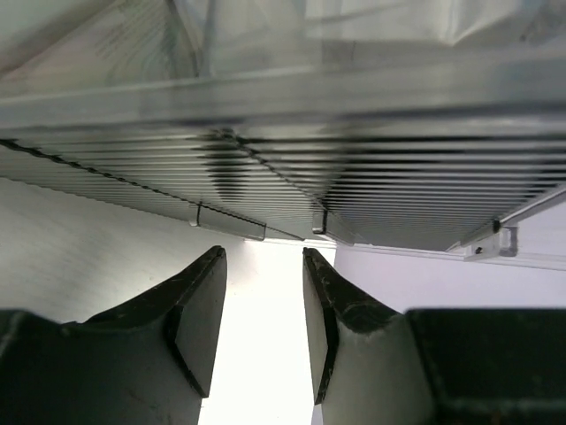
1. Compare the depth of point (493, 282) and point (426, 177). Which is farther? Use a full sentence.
Comparing point (493, 282) with point (426, 177), the object at greater depth is point (493, 282).
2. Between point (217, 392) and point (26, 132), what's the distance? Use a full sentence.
The direct distance between point (217, 392) and point (26, 132) works out to 25.7 centimetres.
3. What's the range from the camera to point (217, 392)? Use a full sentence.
Point (217, 392) has a depth from the camera of 27.1 centimetres.
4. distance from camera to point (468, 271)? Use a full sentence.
Measured from the camera, point (468, 271) is 65.8 centimetres away.
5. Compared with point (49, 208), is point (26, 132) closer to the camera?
yes
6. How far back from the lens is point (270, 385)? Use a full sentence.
The depth of point (270, 385) is 37.8 centimetres.
